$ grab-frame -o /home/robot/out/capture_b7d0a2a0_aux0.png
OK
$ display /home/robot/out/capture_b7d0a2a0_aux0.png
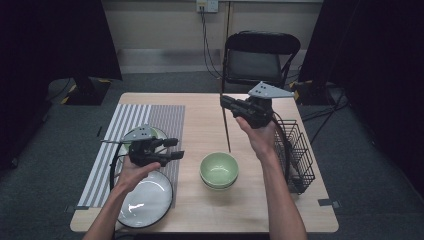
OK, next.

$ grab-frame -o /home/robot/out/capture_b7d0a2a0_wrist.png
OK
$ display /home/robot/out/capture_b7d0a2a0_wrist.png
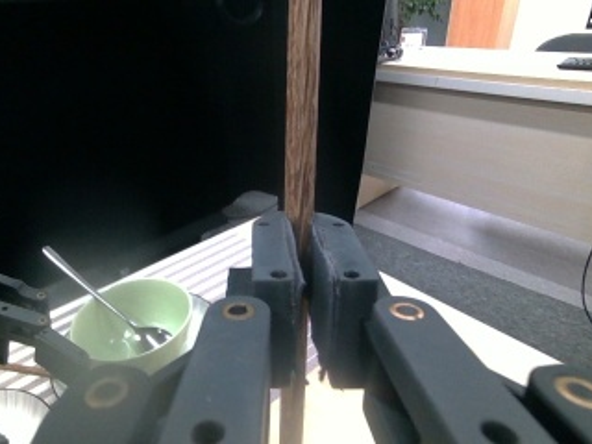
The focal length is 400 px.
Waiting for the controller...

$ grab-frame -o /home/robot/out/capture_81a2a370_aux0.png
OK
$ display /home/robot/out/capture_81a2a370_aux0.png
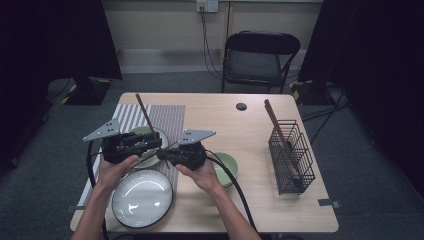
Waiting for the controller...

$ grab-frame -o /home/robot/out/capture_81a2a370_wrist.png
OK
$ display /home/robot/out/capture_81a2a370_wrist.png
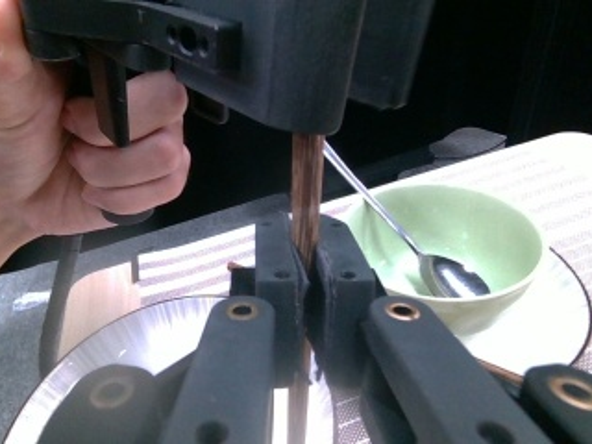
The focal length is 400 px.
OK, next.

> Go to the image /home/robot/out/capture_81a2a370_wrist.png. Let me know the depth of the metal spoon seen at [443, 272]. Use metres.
Close to 0.28 metres.
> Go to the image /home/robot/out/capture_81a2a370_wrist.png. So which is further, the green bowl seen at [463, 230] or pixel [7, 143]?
The green bowl seen at [463, 230] is the farther one.
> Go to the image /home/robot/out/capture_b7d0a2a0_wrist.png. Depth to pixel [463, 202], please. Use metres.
Estimated at 1.61 metres.
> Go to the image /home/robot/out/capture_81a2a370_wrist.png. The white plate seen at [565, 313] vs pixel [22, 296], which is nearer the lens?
Should be the white plate seen at [565, 313].
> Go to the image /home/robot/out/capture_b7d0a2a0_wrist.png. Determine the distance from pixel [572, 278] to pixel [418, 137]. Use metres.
I get 0.77 metres.
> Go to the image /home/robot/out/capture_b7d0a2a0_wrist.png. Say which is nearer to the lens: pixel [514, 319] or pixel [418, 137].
Should be pixel [514, 319].
